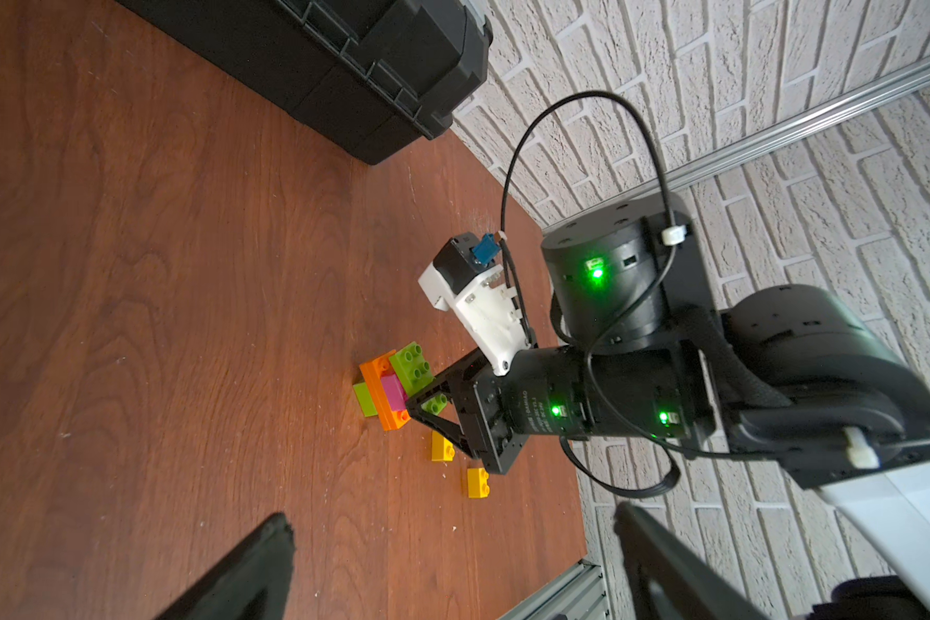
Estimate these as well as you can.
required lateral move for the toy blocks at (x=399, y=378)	Left.
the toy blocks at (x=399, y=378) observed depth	0.312 metres.
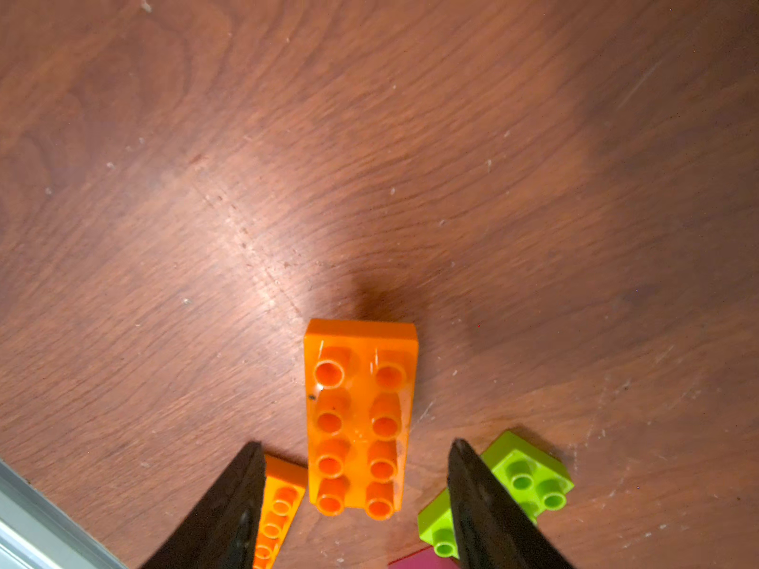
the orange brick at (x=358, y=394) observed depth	0.093 metres.
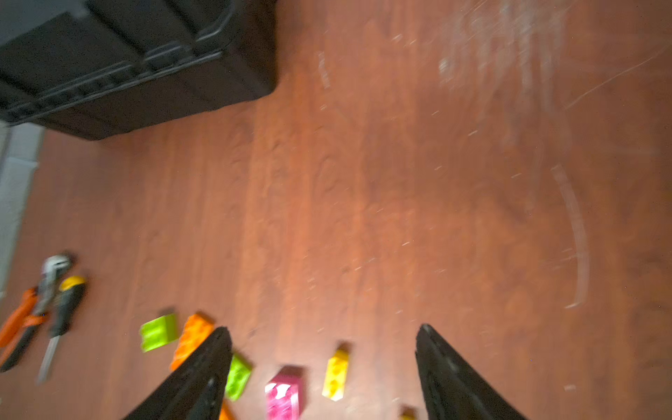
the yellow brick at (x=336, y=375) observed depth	0.231 metres.
